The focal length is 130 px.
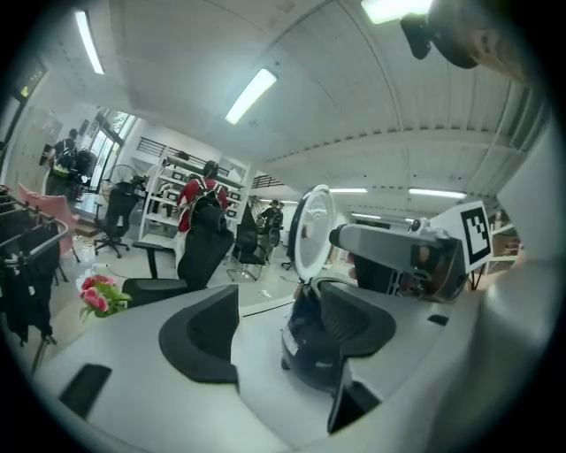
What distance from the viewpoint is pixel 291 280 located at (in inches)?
118.46

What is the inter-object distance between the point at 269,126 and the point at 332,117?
1171 millimetres

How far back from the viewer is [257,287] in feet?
7.411

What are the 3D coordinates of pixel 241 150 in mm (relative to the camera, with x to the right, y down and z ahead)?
(-1075, -1950, 3317)

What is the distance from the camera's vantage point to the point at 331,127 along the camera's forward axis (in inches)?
74.29

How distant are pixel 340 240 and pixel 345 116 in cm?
232.0

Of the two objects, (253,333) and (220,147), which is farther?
(220,147)

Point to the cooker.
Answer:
[304, 349]

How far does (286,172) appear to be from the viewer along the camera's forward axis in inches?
160.96

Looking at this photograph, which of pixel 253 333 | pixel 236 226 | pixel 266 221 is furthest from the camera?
pixel 266 221

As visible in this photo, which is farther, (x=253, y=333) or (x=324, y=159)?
(x=324, y=159)

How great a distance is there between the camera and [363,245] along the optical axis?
0.105 m

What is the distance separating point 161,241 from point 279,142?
335.0 centimetres

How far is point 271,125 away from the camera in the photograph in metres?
2.183

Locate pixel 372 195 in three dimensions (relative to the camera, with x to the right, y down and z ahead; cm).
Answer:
(308.8, -88.2, 394.3)

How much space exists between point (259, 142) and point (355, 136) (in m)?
2.081

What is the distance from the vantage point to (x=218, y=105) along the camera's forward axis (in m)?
1.732

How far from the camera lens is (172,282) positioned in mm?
507
